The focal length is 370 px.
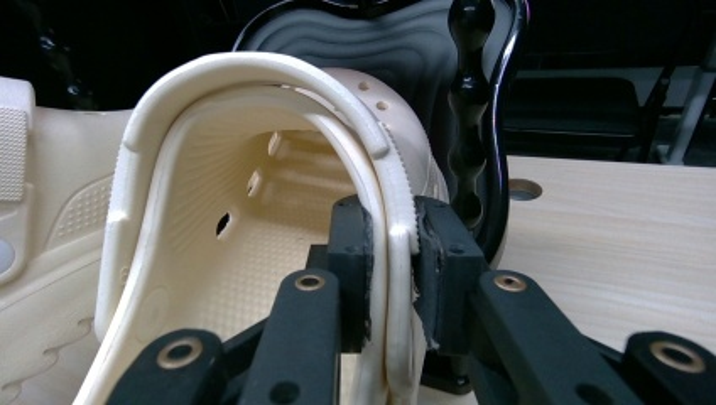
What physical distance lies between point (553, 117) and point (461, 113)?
1.104 metres

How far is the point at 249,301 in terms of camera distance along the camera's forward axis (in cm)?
17.3

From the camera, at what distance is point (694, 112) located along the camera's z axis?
136.6 centimetres

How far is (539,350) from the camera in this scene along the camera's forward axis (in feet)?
0.176

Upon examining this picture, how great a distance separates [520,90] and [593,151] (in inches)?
13.70

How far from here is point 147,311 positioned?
13.1cm

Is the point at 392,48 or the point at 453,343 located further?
the point at 392,48

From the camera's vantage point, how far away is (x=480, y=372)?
71mm

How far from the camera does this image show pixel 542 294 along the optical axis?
0.067 meters

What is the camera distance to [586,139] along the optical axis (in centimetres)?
103.8

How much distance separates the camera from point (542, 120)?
108.1 cm

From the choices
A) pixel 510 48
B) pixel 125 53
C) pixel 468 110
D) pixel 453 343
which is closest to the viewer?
pixel 453 343

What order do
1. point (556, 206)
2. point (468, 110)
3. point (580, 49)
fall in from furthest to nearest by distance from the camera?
point (580, 49) → point (556, 206) → point (468, 110)

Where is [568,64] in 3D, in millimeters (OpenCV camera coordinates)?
(833, -542, 1439)

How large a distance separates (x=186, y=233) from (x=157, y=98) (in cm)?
7.1

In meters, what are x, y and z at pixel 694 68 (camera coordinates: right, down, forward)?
(1.221, -0.484, 1.321)

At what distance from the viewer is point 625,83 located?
1197mm

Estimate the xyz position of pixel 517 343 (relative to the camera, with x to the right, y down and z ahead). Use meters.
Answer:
(0.024, 0.021, 0.055)

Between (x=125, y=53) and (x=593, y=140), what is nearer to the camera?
(x=593, y=140)

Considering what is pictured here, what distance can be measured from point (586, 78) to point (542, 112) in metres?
0.313

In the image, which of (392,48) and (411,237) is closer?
(411,237)

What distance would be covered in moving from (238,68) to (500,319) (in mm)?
100

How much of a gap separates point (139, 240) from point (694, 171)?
0.554m
